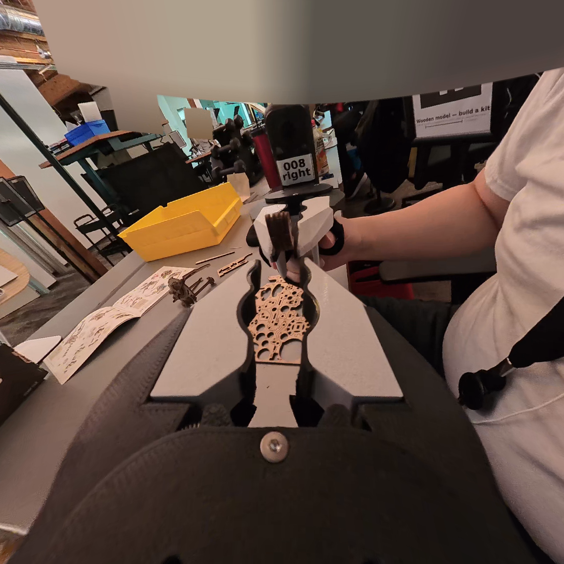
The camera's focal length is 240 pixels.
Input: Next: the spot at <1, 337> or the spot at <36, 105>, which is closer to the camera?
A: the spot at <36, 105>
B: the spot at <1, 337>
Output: B
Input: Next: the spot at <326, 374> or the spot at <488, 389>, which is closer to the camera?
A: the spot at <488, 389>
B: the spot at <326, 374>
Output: B
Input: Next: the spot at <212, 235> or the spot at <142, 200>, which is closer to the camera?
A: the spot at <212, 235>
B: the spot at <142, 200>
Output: A
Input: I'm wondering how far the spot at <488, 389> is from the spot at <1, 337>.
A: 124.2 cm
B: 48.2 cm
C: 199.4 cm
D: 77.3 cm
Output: D
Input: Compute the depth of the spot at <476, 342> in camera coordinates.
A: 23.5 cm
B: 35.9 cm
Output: A
